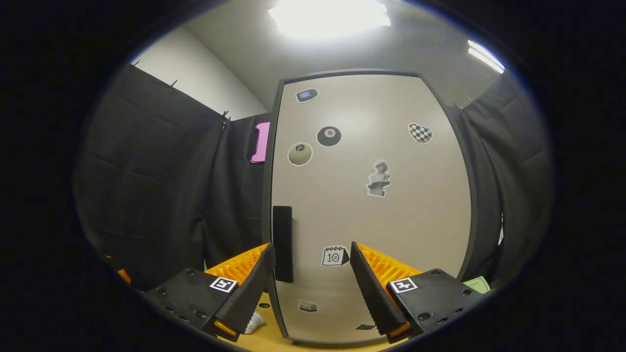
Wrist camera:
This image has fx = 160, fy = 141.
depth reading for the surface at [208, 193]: 93 centimetres
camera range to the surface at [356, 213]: 23 centimetres
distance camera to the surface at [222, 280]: 6 centimetres
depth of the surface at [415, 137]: 23 centimetres
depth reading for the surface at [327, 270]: 21 centimetres
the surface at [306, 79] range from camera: 33 centimetres
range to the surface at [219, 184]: 94 centimetres
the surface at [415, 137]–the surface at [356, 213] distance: 19 centimetres
